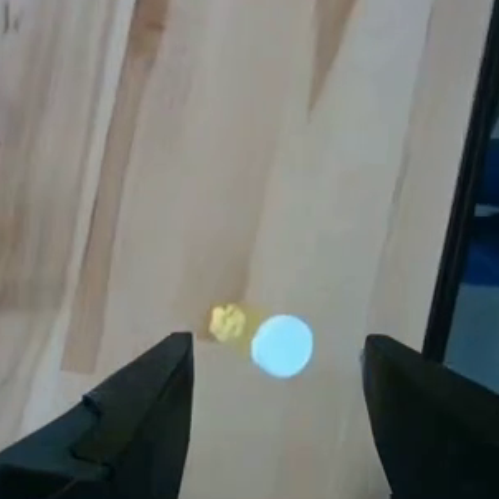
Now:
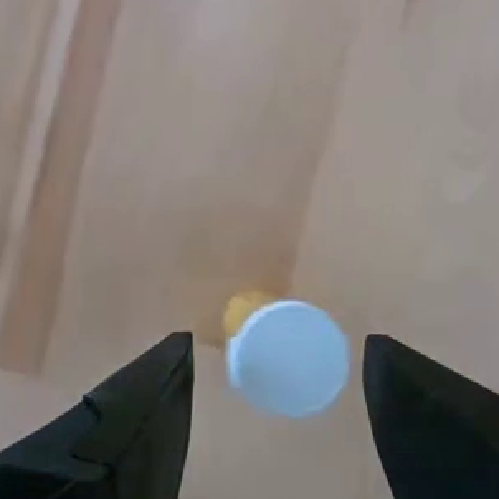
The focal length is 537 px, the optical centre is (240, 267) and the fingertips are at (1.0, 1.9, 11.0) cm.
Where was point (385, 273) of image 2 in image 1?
[301, 283]
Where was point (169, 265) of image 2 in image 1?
[174, 291]
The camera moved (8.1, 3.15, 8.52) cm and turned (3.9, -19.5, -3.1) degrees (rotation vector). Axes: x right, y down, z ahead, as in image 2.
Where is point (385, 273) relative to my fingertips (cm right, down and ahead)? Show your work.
Match in image 1: (301, 283)
Lens distortion: small
Without the rotation = (301, 283) rotated by (-3.9, 19.5, 3.1) degrees = (500, 333)
Parallax in x = 500 - 385 = 115 px
Pixels from centre = 500 - 240 = 260 px
Depth = (focal length × move right - pixels from centre × move ahead) / parallax = (537 × 8.1 - 260 × 8.52) / 115 = (4349.7 - 2215.2) / 115 = 2134.5 / 115 = 18.6 cm
Right of the camera = (x - centre x) × depth / focal length = (385 - 240) × 18.6 / 537 = 5.0 cm
Down from the camera = (y - centre y) × depth / focal length = (273 - 267) × 18.6 / 537 = 0.2 cm
Offset = (right, down, depth) - fingertips = (5.0, 0.2, 18.6) - (1.0, 1.9, 11.0) = (4.0, -1.7, 7.6) cm
Is that point where the fingertips would close? no
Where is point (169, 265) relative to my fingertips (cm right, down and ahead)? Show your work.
Match in image 1: (174, 291)
Lens distortion: small
Without the rotation = (174, 291) rotated by (-3.9, 19.5, 3.1) degrees = (357, 330)
Parallax in x = 357 - 169 = 188 px
Pixels from centre = 357 - 240 = 117 px
Depth = (focal length × move right - pixels from centre × move ahead) / parallax = (537 × 8.1 - 117 × 8.52) / 188 = (4349.7 - 996.84) / 188 = 3352.86 / 188 = 17.8 cm
Right of the camera = (x - centre x) × depth / focal length = (169 - 240) × 17.8 / 537 = -2.4 cm
Down from the camera = (y - centre y) × depth / focal length = (265 - 267) × 17.8 / 537 = -0.1 cm
Offset = (right, down, depth) - fingertips = (-2.4, -0.1, 17.8) - (1.0, 1.9, 11.0) = (-3.4, -2.0, 6.8) cm
Is that point where the fingertips would close? no
